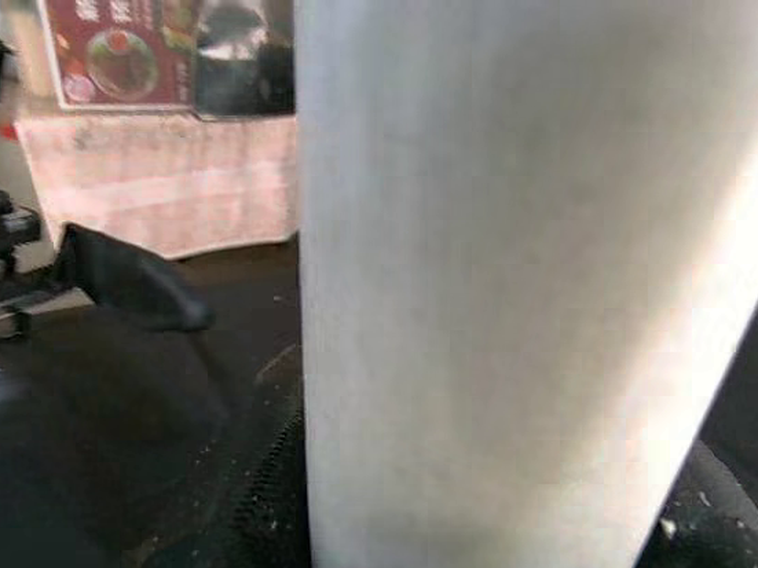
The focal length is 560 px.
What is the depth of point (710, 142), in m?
0.040
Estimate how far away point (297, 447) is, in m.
0.065
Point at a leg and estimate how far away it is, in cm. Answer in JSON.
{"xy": [493, 315], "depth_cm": 4.7}
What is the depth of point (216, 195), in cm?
76.1
